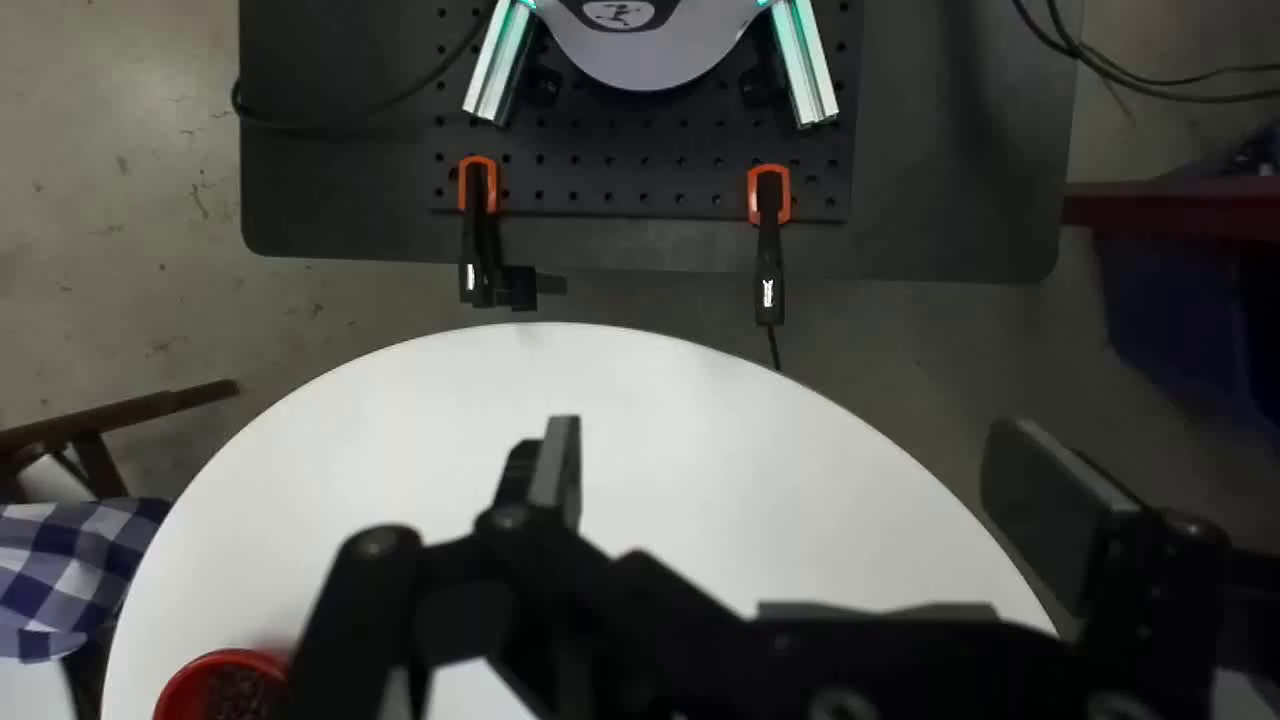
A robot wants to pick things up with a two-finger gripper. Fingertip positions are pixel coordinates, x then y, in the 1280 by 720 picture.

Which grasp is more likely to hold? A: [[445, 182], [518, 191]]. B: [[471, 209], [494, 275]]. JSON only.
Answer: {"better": "A", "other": "too_narrow"}

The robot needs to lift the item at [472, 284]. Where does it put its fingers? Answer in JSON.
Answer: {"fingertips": [[455, 233], [514, 238]]}

